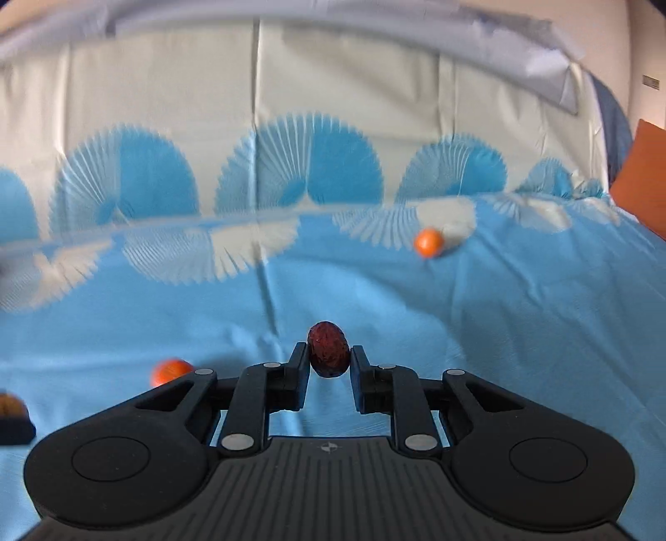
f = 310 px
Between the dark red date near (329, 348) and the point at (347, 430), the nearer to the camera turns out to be the dark red date near (329, 348).
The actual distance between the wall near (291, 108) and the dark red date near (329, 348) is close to 0.401 m.
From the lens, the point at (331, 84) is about 0.408 m away.
